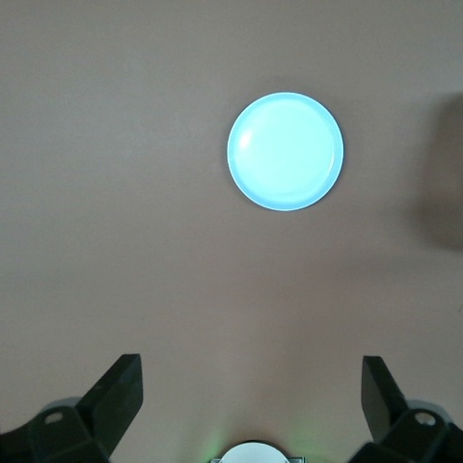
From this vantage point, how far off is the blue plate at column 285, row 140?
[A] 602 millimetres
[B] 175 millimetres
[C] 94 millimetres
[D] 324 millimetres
A
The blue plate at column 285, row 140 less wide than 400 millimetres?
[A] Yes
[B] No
A
